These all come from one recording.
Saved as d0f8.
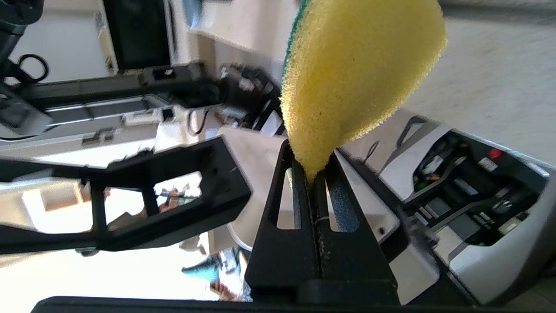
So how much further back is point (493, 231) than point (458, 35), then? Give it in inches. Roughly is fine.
around 26 inches
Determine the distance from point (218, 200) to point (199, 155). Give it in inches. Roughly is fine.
around 3 inches
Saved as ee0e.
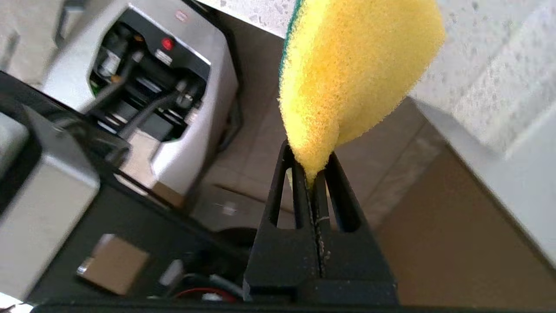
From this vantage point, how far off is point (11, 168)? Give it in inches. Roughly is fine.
around 10 inches
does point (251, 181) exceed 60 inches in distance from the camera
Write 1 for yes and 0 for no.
0
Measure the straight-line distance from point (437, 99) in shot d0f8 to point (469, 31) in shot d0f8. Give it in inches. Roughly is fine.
around 3 inches
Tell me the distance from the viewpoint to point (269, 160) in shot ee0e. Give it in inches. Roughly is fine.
around 43 inches
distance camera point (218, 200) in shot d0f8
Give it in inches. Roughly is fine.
around 10 inches
